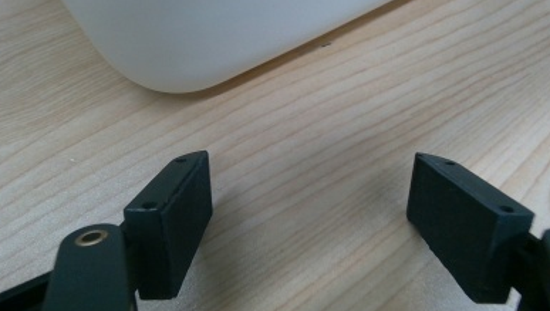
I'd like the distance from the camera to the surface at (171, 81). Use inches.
Close to 4.5 inches.
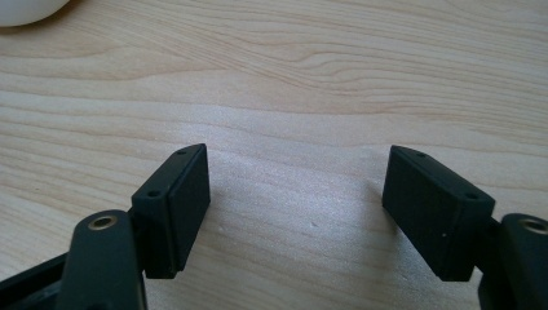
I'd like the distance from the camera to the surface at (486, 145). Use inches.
Close to 4.6 inches.
